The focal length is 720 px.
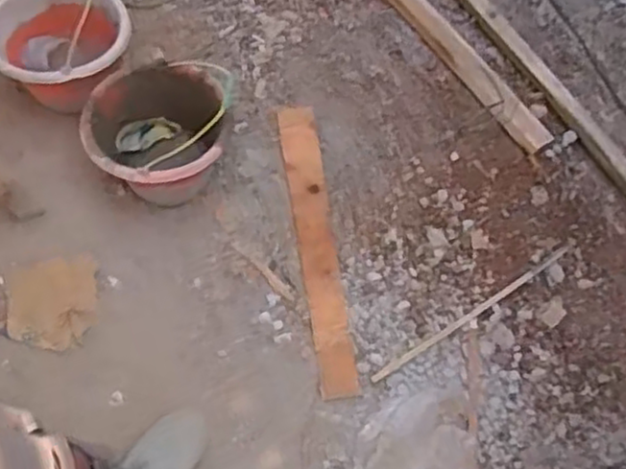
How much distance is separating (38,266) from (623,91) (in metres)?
1.479

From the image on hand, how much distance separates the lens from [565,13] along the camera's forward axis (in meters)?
1.972

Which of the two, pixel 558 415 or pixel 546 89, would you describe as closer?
pixel 558 415

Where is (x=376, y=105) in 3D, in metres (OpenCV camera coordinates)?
(0.154, -0.315, 1.758)

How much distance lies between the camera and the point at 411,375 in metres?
1.449

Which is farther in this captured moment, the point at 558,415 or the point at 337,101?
the point at 337,101

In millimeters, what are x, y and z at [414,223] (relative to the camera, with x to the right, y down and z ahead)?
(224, -24, 1619)

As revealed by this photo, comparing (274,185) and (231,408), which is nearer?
(231,408)

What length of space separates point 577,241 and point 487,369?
0.385 metres

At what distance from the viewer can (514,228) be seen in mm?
1641

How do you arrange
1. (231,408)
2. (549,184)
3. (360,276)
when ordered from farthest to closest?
(549,184), (360,276), (231,408)

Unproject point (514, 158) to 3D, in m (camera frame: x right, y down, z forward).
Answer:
(0.469, -0.178, 1.715)

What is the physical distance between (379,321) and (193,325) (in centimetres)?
38.2

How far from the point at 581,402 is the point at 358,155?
2.305 ft

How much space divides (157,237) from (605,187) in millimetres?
1025

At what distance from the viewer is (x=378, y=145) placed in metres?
1.703

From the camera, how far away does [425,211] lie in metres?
1.641

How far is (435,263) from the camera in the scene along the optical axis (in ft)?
5.181

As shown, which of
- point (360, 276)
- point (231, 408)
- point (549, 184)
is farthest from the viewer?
point (549, 184)

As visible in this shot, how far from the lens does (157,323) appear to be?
1.455 m

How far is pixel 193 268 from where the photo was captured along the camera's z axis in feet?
4.981

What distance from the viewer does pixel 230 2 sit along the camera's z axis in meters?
1.896

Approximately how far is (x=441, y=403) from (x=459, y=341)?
0.456 feet
